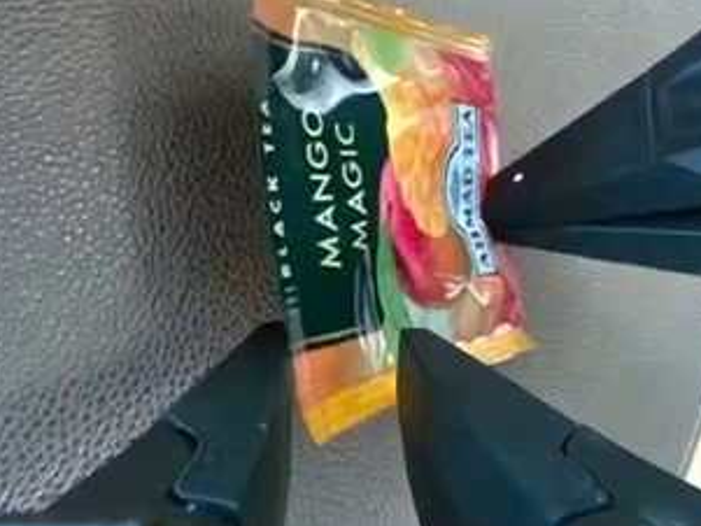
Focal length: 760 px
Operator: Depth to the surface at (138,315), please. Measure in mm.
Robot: 106mm
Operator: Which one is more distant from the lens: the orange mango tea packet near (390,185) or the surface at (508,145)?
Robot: The surface at (508,145)
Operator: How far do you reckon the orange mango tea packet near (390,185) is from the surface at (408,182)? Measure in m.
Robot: 0.005m
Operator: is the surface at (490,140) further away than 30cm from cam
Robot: No
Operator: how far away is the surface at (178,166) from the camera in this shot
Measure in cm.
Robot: 11.0cm
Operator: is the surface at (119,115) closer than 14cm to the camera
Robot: Yes
